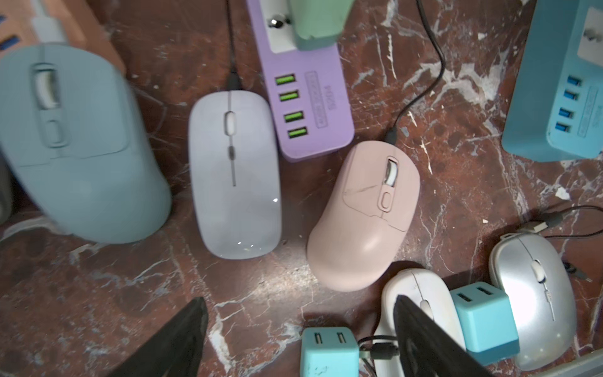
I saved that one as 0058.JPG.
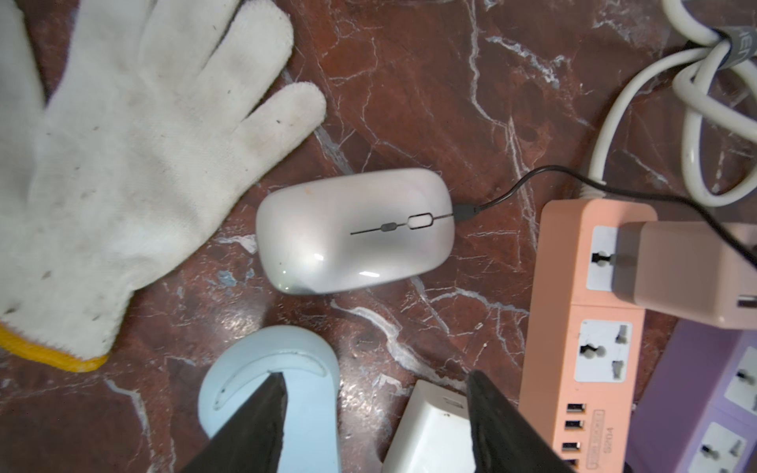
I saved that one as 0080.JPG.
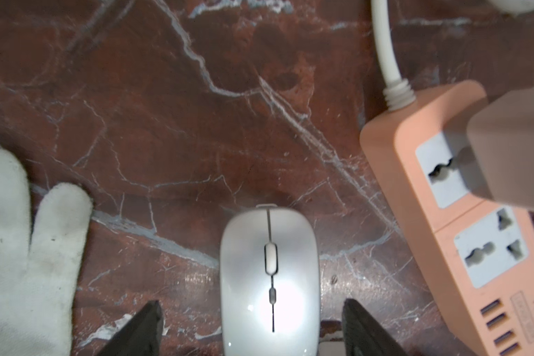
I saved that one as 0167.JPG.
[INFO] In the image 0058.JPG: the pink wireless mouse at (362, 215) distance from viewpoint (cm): 13.8
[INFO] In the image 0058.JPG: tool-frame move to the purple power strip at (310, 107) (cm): 0.6 right, 7.0 up and 7.8 forward
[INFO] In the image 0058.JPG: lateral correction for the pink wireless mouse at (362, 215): right
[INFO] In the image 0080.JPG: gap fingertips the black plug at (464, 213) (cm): 10.6
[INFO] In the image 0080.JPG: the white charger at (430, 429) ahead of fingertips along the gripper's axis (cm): 2.3
